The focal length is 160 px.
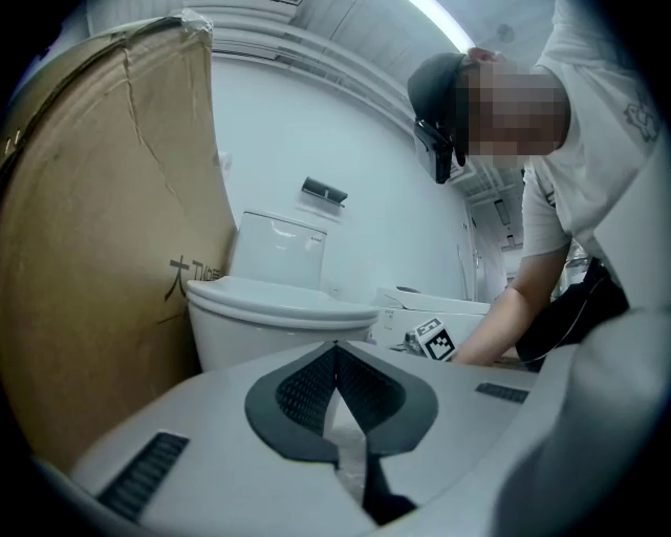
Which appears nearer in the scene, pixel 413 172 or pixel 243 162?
pixel 243 162

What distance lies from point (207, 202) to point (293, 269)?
1.259 ft

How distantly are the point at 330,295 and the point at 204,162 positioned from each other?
32.84 inches

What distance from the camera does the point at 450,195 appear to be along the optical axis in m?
2.028

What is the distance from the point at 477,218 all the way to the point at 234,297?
13.401ft

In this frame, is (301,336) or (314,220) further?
(314,220)

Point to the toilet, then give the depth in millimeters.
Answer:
[278, 309], 137 millimeters

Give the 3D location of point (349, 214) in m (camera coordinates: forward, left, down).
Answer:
(1.051, -0.095, -0.376)

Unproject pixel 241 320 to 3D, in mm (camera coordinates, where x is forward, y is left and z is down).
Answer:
(134, 89, 49)

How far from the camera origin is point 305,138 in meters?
0.950

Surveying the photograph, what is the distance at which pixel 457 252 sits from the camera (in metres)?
1.875

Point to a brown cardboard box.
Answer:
[106,231]

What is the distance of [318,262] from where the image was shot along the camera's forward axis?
64.9 cm

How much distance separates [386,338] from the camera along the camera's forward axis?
0.799 metres

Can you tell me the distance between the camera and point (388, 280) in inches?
45.75

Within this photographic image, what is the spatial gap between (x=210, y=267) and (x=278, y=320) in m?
0.373

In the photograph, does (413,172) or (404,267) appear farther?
(413,172)

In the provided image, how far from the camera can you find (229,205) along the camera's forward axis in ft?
1.263

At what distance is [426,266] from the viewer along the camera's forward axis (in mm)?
1433
